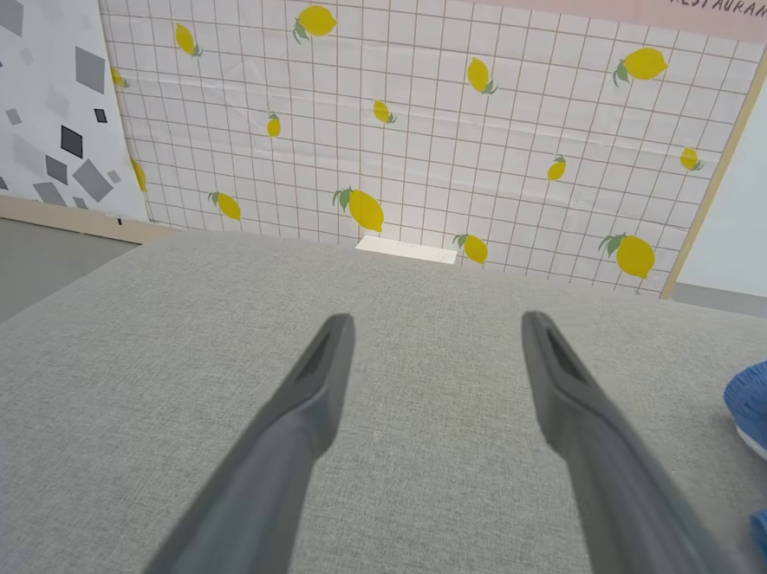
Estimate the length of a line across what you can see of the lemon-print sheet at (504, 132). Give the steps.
Actual span ≈ 119.8 cm
Endpoints: (125, 79), (718, 163)
Apparent span = √((718 − 125)² + (163 − 79)²) = 599 px
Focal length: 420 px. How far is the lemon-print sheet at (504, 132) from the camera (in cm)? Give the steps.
Distance from the camera = focal length × actual span ÷ apparent span = 420 × 119.8 ÷ 599 = 84.0 cm
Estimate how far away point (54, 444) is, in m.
0.21
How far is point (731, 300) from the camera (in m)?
1.05
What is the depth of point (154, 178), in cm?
99.2
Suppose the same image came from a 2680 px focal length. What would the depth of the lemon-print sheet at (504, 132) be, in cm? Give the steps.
Distance from the camera = focal length × actual span ÷ apparent span = 2680 × 119.8 ÷ 599 = 536.0 cm
